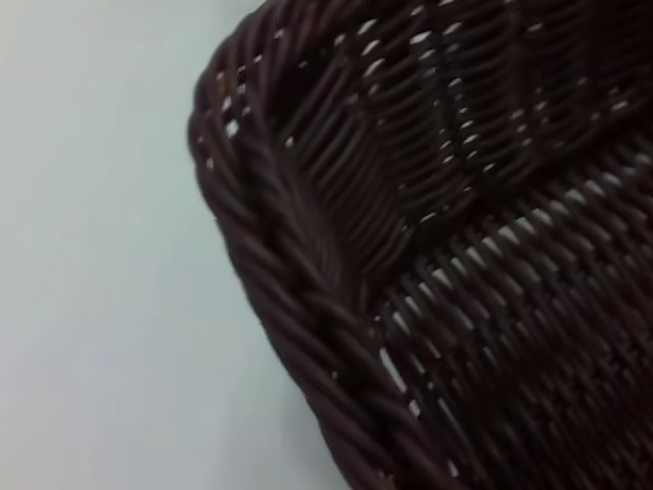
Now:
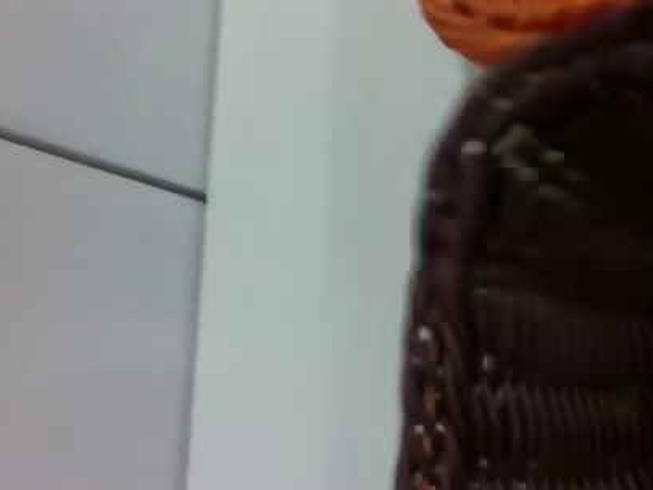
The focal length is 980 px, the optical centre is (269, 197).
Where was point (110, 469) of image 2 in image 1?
out of view
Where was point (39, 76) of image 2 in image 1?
out of view
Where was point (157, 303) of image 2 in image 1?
out of view
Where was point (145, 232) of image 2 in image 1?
out of view
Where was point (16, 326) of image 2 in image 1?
out of view
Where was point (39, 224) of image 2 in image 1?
out of view
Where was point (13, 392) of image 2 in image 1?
out of view
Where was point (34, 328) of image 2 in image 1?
out of view
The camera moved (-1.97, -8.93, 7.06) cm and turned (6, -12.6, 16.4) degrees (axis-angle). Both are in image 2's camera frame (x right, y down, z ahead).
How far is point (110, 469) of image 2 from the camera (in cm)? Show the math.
Match in image 1: out of view, so can't triangulate
Estimated depth ≈ 40.9 cm
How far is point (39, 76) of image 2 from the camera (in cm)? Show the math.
Match in image 1: out of view, so can't triangulate
Estimated depth ≈ 40.5 cm
